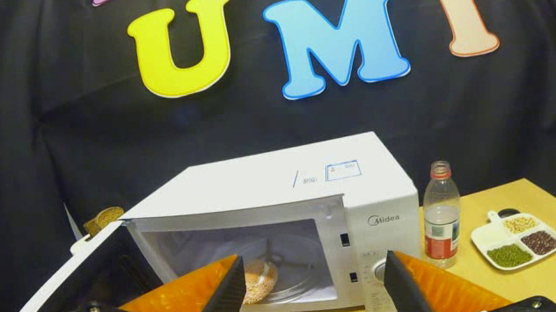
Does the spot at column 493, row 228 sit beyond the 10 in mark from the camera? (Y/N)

Y

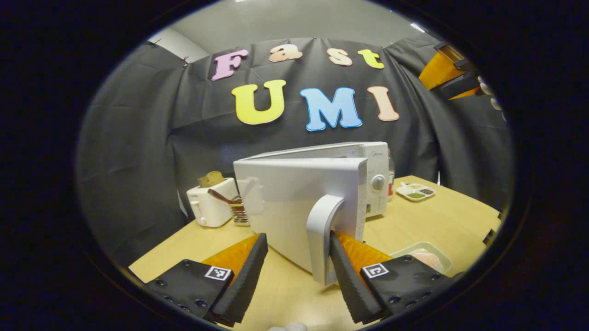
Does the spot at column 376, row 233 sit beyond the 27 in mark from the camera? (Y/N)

N

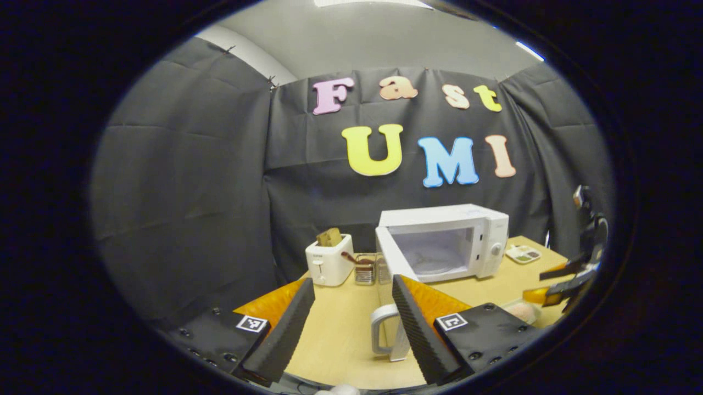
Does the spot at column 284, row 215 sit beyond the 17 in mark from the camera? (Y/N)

Y

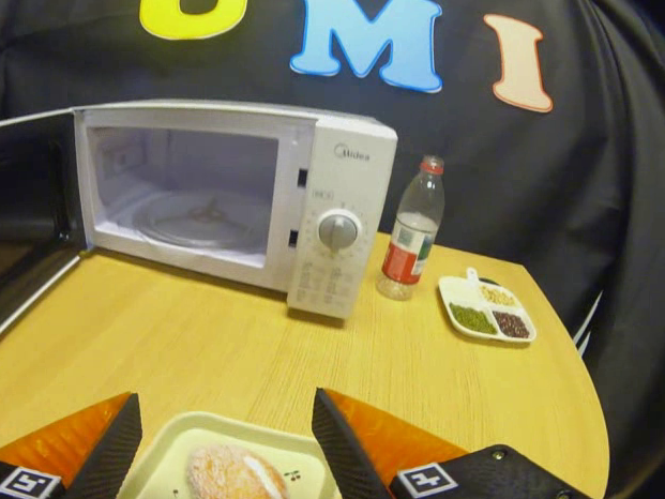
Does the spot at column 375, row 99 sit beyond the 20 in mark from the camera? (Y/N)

Y

